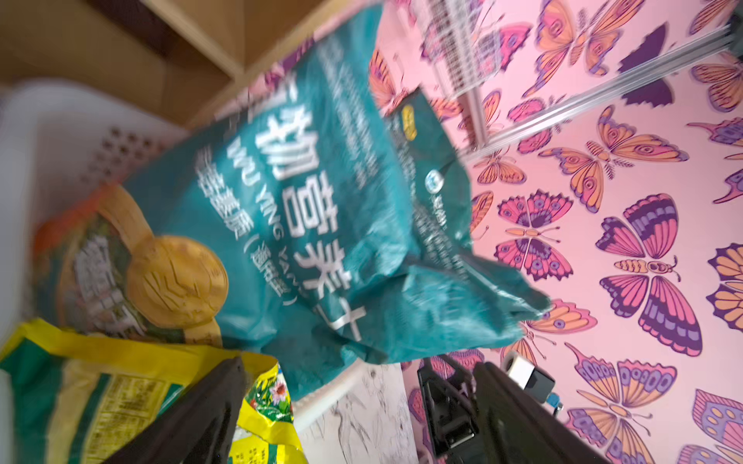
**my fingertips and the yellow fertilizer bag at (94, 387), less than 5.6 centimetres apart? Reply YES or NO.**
NO.

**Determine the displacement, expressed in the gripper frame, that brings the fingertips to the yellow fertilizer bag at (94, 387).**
Left: 12.7 centimetres, then down: 3.1 centimetres, then forward: 1.6 centimetres.

